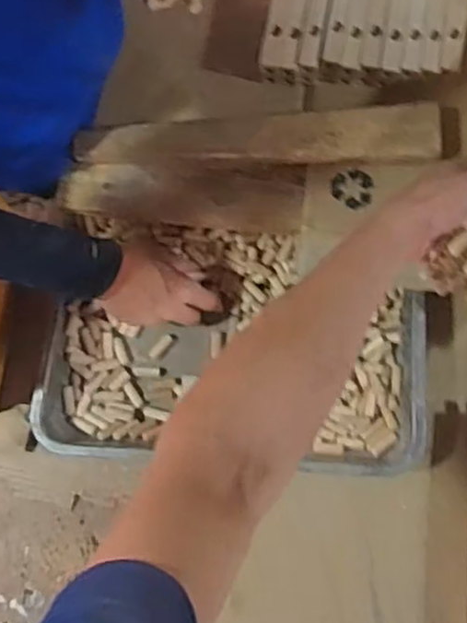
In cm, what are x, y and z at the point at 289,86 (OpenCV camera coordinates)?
(6.1, -24.5, 72.9)

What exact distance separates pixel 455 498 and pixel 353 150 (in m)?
0.370

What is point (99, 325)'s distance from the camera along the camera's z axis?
0.748 metres

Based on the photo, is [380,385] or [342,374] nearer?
[342,374]

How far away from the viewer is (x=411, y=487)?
0.698 m

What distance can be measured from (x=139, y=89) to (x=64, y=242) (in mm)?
235

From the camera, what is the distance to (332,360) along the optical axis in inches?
18.38

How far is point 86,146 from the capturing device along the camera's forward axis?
0.706 m

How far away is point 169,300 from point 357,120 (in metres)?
0.264

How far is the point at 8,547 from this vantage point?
712 mm

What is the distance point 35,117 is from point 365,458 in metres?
0.468

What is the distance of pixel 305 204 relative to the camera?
697 millimetres

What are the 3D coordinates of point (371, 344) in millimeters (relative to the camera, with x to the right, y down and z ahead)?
(147, 34, 723)

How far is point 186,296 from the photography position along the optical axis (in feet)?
2.279

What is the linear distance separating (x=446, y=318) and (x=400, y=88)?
0.823ft

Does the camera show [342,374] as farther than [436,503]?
No

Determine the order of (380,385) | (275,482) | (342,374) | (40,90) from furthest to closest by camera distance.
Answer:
(380,385) > (40,90) > (342,374) > (275,482)

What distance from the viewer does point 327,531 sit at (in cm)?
69.9

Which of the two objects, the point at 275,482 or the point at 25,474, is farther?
the point at 25,474

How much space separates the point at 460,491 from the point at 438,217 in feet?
1.038

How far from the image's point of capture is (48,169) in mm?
713

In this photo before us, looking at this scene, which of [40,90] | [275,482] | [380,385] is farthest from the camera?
[380,385]

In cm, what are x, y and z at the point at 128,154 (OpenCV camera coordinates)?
(-10.9, -16.4, 71.1)
